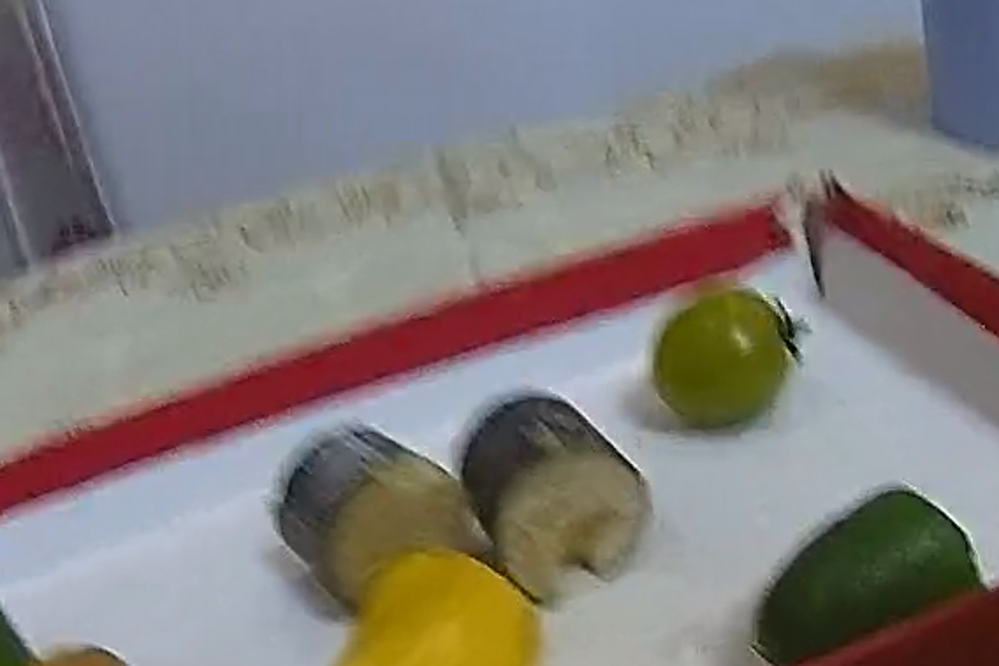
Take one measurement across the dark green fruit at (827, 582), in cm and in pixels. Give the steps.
Real size ~ 3.9 cm
Opposite edges: (757, 613), (959, 527)
Apparent size = sqrt((959 - 757)**2 + (613 - 527)**2) = 220 px
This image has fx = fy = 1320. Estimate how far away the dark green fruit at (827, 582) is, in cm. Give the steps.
Depth = focal length * real size / apparent size = 1320 * 3.9 / 220 = 23.4 cm
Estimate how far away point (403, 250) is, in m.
0.521
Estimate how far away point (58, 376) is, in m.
0.476
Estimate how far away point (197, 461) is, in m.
0.340
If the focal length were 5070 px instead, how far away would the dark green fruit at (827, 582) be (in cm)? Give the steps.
Depth = focal length * real size / apparent size = 5070 * 3.9 / 220 = 89.9 cm
